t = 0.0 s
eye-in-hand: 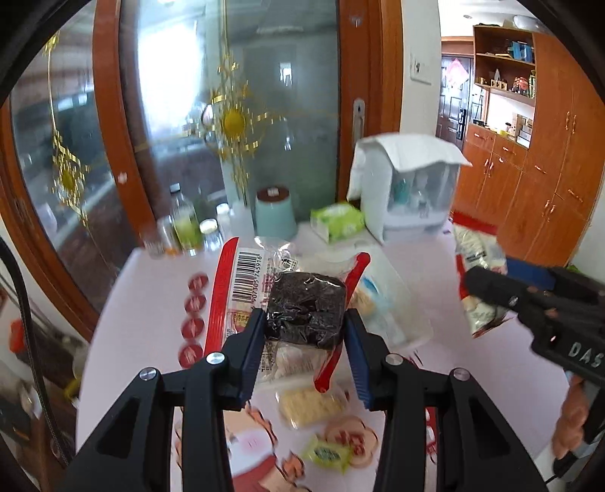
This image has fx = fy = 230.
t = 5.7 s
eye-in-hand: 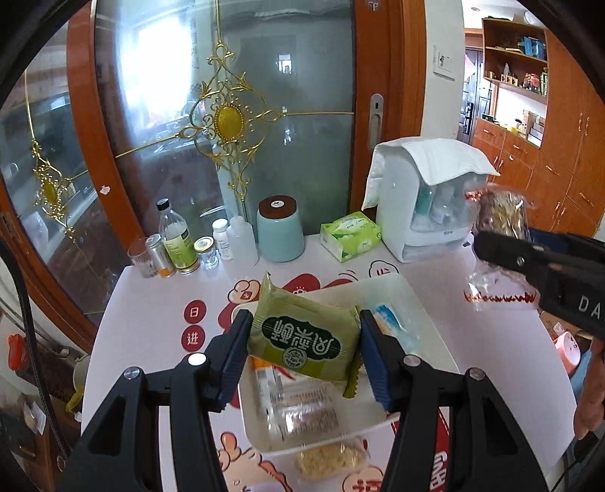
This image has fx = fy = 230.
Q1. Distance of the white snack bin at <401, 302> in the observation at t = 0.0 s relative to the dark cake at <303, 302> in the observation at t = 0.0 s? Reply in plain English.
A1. Taking depth into account, the dark cake at <303, 302> in the observation at t = 0.0 s and the white snack bin at <401, 302> in the observation at t = 0.0 s are 36.0 centimeters apart.

